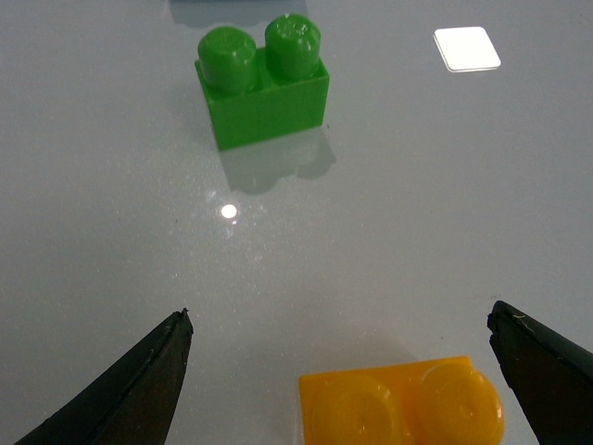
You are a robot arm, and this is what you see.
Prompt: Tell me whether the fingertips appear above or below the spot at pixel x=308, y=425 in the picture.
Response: In the picture, the fingertips are above the spot at pixel x=308, y=425.

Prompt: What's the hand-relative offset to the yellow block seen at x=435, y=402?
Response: The TCP reaches the yellow block seen at x=435, y=402 after a tool-frame translation of 3.2 cm right, 2.8 cm down and 1.1 cm back.

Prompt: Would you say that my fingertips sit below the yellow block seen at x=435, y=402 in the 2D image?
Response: No.

